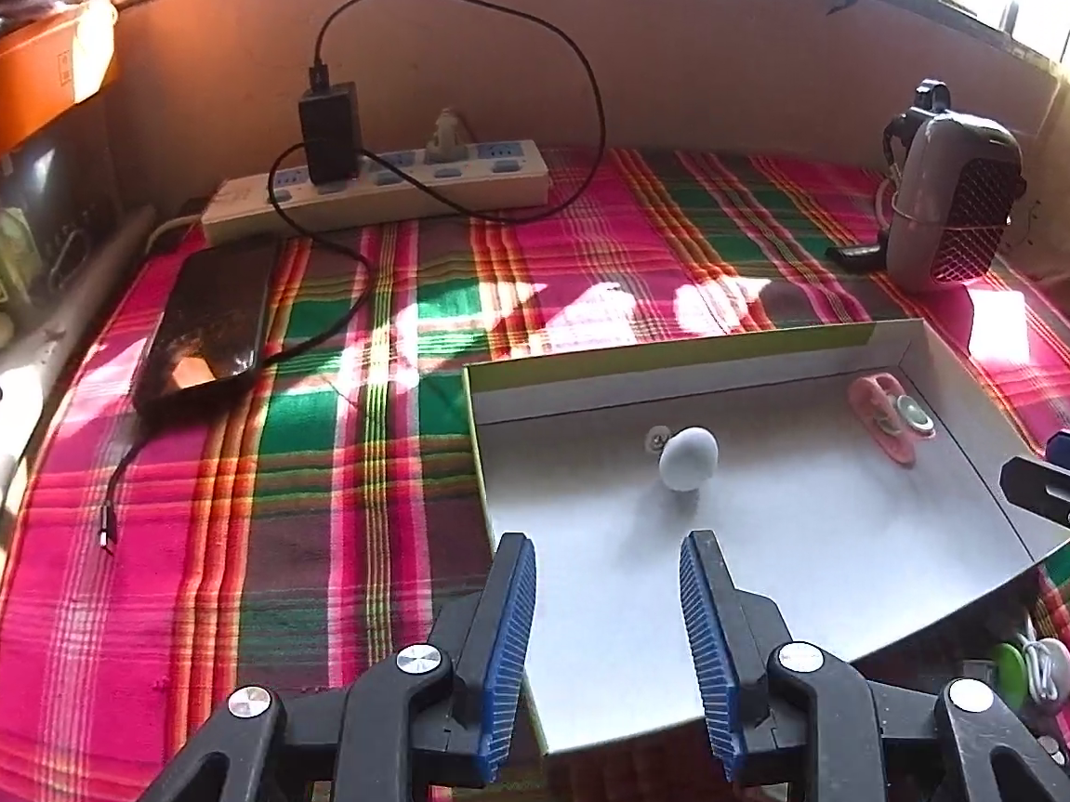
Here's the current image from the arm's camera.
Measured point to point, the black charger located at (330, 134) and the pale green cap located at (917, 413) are 39.6 cm apart.
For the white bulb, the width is 2.4 cm.
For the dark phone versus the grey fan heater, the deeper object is the grey fan heater.
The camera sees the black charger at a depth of 33.0 cm.
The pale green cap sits 24.5 cm from the camera.
